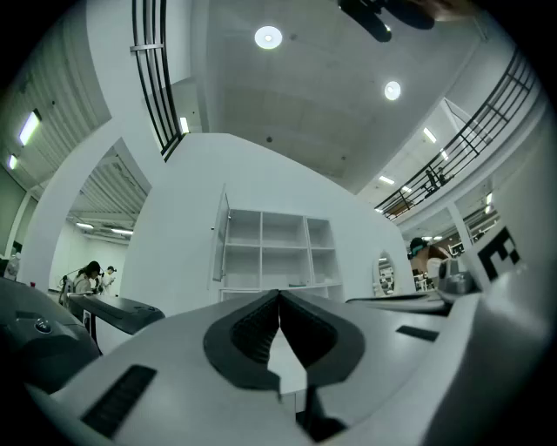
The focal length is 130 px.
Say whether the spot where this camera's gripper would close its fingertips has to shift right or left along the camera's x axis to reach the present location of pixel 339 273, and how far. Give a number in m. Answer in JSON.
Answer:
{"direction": "right", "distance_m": 0.530}

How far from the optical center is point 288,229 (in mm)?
1388

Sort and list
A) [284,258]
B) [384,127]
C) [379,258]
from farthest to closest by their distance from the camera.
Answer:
1. [384,127]
2. [379,258]
3. [284,258]

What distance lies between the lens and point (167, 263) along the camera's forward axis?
0.978m

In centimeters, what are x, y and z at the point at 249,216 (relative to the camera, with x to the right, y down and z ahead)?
(-25.4, -8.0, 118.0)

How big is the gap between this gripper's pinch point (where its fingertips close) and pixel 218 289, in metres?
0.859

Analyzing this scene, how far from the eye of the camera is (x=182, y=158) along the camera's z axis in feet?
5.248

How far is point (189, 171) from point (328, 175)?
17.379 feet

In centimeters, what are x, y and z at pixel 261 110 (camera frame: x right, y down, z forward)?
(-51.2, -376.9, 347.6)

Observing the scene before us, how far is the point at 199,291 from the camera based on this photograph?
3.120ft

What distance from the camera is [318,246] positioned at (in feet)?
4.271

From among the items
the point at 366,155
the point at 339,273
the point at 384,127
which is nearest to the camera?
the point at 339,273

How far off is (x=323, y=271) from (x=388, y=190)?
19.899 ft

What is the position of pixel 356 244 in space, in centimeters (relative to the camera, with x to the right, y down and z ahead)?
(100.9, 24.4, 151.9)

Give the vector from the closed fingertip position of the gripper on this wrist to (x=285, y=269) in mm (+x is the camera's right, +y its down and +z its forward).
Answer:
(73, 361, 1076)

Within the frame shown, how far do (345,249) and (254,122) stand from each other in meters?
4.767

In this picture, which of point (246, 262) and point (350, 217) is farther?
point (350, 217)

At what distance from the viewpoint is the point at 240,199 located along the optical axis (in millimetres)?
1458

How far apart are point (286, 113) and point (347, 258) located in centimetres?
461.8

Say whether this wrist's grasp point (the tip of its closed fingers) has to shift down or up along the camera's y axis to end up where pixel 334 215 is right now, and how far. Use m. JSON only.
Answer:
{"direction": "up", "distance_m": 0.181}

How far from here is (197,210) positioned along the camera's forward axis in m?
1.289

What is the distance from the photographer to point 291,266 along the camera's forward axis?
1214mm

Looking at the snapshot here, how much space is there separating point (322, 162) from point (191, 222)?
17.620 ft

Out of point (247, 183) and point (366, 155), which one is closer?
point (247, 183)

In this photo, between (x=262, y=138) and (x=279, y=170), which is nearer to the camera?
(x=279, y=170)

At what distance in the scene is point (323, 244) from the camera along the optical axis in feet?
4.180

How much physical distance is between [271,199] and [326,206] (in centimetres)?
75.3
